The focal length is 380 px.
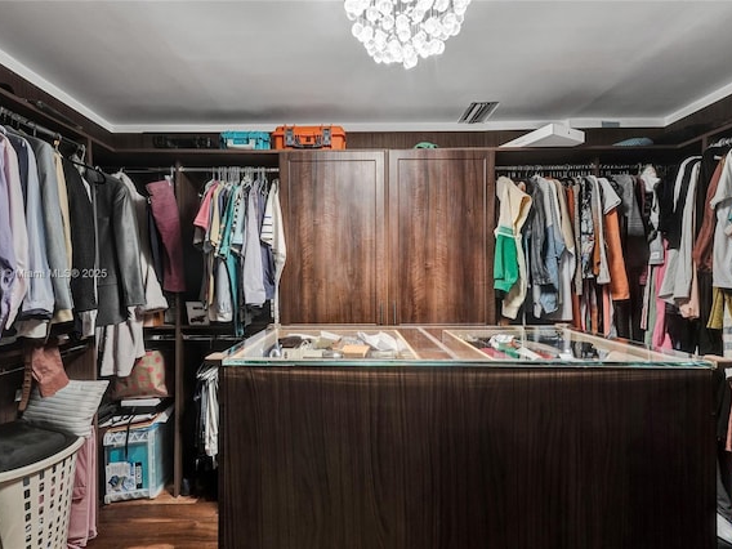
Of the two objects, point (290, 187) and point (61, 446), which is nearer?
point (61, 446)

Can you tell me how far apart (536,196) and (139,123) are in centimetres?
268

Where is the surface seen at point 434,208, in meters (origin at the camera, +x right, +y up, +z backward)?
(0.42, 0.40, -2.33)

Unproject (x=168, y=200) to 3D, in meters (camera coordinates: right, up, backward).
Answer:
(-1.17, 0.44, -2.20)

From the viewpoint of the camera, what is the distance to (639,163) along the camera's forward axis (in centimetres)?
250

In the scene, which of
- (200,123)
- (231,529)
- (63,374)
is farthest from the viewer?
(200,123)

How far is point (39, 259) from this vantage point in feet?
4.64

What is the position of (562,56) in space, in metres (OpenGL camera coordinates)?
(0.97, 1.08, -1.91)

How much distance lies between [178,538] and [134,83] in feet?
8.07

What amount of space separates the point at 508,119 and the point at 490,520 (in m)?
2.52

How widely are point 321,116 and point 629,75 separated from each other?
179 centimetres

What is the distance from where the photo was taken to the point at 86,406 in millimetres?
1745

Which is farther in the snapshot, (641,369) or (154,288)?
(154,288)

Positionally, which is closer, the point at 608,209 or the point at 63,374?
the point at 63,374

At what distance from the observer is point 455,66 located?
1.98m

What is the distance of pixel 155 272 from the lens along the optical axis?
2.16 meters

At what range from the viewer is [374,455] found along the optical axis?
3.05ft

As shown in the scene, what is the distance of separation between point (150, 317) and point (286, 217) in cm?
104

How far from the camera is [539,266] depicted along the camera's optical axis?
2.24 meters

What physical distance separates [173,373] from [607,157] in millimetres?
3161

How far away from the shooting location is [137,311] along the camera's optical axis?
85.0 inches

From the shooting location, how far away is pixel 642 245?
7.67 ft

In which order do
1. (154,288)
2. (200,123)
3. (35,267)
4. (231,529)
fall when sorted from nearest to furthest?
(231,529), (35,267), (154,288), (200,123)
